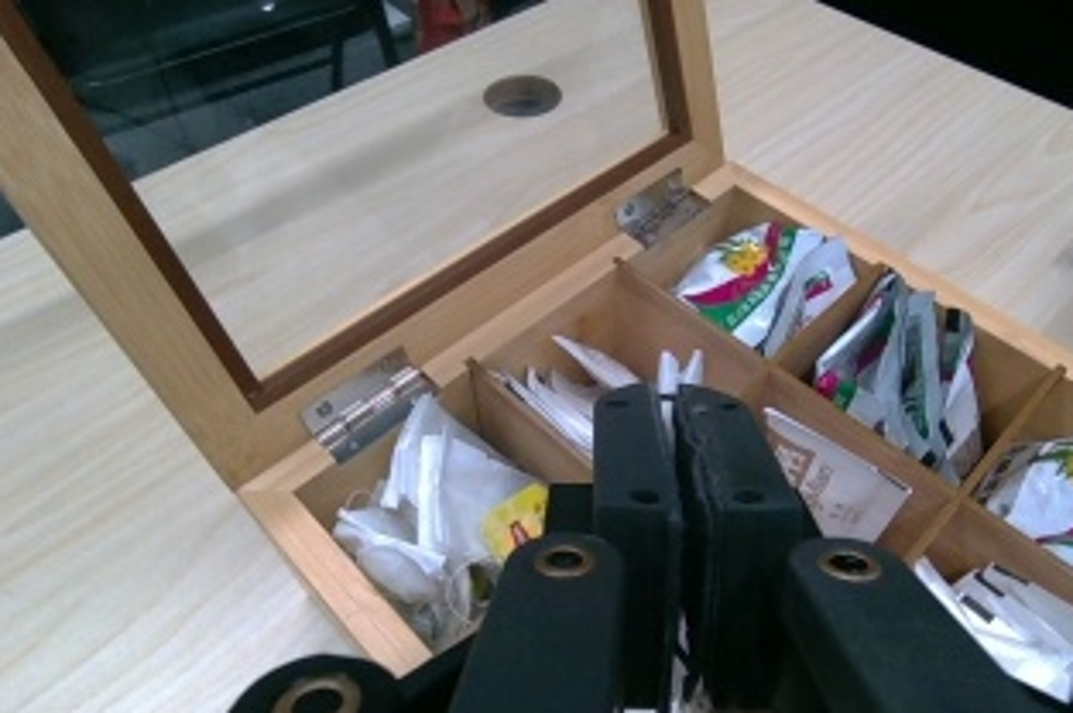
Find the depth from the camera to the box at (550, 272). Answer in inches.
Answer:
Relative to the camera, the box at (550, 272) sits at a depth of 10.5 inches.
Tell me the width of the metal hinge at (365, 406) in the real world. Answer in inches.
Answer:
Width-wise, the metal hinge at (365, 406) comes in at 0.7 inches.
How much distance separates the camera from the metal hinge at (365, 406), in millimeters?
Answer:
The depth of the metal hinge at (365, 406) is 233 millimeters.
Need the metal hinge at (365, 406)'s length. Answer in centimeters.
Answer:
The overall length of the metal hinge at (365, 406) works out to 3.6 centimeters.
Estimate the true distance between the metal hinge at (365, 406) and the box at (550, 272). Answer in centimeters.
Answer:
Measured point to point, the metal hinge at (365, 406) and the box at (550, 272) are 8.1 centimeters apart.
